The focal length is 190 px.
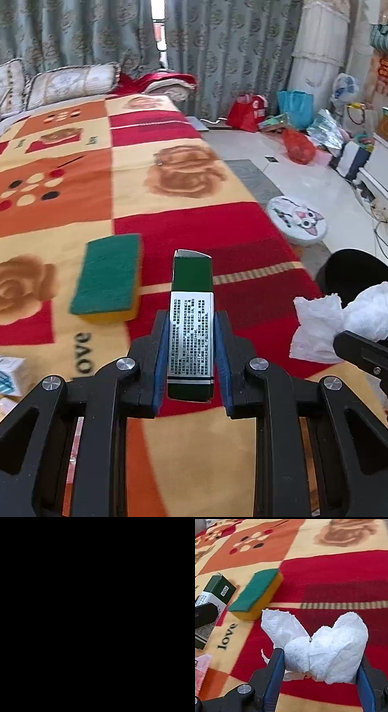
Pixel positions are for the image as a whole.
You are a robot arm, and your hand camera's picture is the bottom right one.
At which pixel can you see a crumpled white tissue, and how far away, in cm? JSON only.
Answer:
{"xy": [322, 649], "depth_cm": 10.0}

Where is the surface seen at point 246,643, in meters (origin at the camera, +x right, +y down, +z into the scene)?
(-0.071, 0.043, 0.282)

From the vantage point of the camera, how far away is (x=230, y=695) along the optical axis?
7.7cm

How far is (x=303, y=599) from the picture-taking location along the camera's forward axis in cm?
29.7

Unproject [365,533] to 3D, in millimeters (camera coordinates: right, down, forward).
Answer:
(160, -182, 357)

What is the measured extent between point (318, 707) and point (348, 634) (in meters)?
0.127

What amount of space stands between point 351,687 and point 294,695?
6.8 cm

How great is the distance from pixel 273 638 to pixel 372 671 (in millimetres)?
69

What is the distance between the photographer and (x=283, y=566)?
38.0 centimetres

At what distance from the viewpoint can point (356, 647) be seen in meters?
0.094

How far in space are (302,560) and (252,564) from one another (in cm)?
13.8

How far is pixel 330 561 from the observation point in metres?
0.334

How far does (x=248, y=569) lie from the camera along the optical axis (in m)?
0.433

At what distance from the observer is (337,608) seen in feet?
0.854

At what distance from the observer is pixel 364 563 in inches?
11.75

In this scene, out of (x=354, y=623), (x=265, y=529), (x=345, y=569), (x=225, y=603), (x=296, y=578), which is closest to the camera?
(x=354, y=623)

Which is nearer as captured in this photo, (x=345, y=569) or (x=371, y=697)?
(x=371, y=697)

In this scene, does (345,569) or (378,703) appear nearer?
(378,703)
